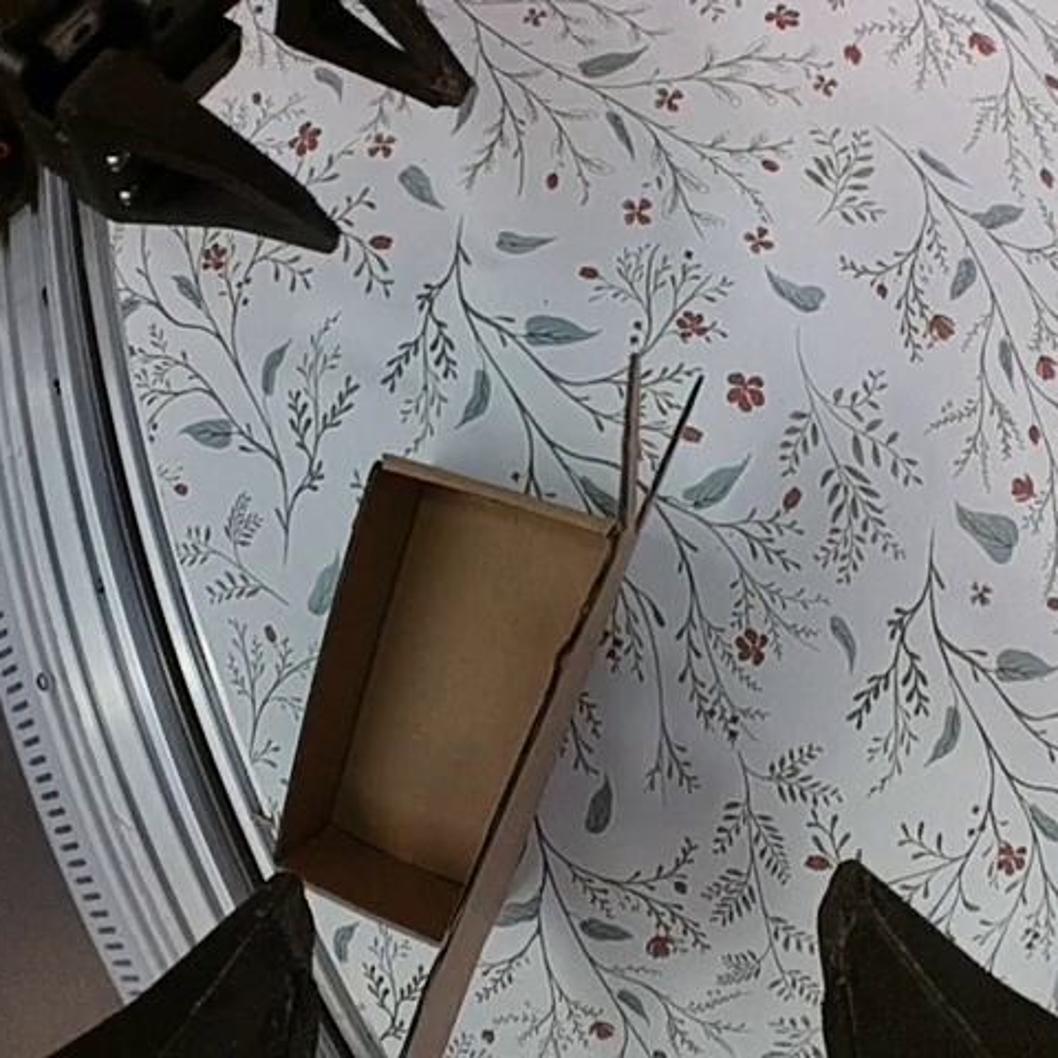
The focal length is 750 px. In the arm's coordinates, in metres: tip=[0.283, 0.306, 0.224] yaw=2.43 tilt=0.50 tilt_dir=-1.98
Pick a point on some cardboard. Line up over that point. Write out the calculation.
Cardboard: at (477, 589)
Spot straight below the gripper: (644, 673)
Error right in the image ≈ -0.070 m
Error up in the image ≈ 0.035 m
Image right, in the arm's axes = (cos(yaw), sin(yaw)) = (cos(2.43), sin(2.43)) = (-0.757, 0.653)
Image up, in the arm's axes = (-sin(yaw), cos(yaw)) = (-0.653, -0.757)
Move = error right × image right + error up × image up = -0.070 × (-0.757, 0.653) + 0.035 × (-0.653, -0.757) = (0.030, -0.072) m
Goal = tip + move = (0.283, 0.306) + (0.030, -0.072) = (0.313, 0.234) m
Distance to move = √(0.030² + (-0.072)²) = 0.078 m
Lined up before moving (within 0.02 m)? 0.078 ≥ 0.02, so no
